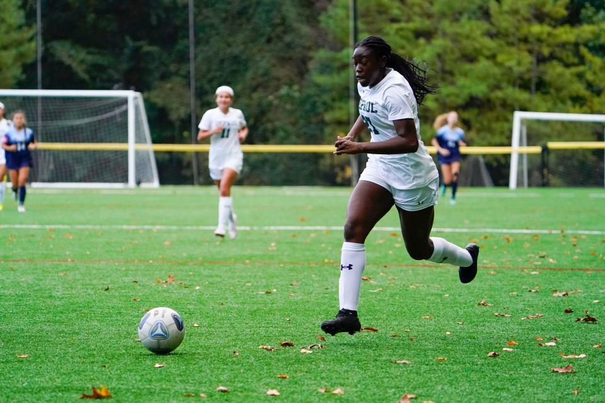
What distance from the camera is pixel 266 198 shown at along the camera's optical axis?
48437 millimetres

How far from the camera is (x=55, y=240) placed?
2381cm

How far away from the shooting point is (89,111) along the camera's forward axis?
6525 cm

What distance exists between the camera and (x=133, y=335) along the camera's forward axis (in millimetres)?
11102

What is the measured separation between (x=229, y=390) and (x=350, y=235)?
3114 mm

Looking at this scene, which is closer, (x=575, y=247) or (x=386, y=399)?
(x=386, y=399)

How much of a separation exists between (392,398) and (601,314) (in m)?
4.92

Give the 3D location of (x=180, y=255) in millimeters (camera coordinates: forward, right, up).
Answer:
(20656, -1445, -639)

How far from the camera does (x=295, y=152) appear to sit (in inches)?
2876

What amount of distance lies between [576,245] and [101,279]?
866 centimetres

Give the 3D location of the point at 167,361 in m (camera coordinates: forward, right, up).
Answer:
(9.74, -0.75, -0.89)

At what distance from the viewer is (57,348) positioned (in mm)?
10258

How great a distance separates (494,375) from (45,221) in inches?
867

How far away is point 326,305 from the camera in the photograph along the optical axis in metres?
13.6

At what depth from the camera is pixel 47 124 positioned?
6419 centimetres

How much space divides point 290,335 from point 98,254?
980cm

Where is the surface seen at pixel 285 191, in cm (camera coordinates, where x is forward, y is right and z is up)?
(5931, -57, 33)

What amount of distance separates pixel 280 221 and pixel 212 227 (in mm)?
2593

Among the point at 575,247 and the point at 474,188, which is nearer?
the point at 575,247

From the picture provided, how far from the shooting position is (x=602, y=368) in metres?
9.46

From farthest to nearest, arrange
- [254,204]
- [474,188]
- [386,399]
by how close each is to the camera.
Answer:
1. [474,188]
2. [254,204]
3. [386,399]

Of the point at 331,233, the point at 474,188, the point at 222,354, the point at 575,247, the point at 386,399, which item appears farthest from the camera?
the point at 474,188

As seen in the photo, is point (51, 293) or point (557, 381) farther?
point (51, 293)
